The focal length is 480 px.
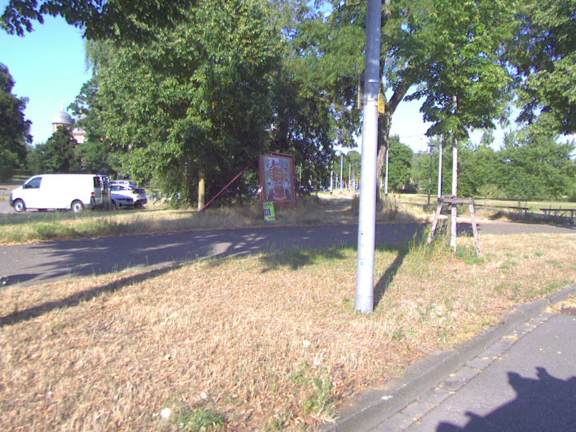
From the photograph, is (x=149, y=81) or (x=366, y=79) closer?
(x=366, y=79)

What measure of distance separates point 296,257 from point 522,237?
8.84 metres

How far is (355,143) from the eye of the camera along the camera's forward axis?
30.7 meters

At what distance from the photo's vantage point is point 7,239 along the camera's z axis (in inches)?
376

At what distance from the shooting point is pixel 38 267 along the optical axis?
23.6ft

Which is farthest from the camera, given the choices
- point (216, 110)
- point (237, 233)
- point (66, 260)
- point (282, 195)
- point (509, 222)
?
point (509, 222)

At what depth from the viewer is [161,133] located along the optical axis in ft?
54.1

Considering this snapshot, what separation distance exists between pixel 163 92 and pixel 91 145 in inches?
2209

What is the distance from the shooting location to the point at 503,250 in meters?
11.7

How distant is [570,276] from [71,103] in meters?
70.8

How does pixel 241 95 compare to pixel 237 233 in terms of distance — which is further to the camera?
pixel 241 95

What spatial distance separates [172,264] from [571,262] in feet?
25.6

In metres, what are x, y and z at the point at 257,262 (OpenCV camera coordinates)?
(-0.54, 0.77, 8.42)

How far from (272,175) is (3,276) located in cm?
1134

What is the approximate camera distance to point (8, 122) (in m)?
67.2

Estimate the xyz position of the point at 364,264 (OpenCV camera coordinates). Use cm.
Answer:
(134, 81, 858)

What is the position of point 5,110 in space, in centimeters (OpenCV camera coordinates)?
(-3869, -1386, 6362)

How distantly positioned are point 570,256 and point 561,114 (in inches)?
269

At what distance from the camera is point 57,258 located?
7.97 meters

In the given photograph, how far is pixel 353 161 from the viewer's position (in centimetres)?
2879

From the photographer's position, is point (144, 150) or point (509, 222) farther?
point (509, 222)

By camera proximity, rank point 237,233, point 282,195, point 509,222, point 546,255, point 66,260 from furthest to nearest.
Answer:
point 509,222 → point 282,195 → point 237,233 → point 546,255 → point 66,260

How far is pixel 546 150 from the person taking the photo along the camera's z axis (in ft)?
189
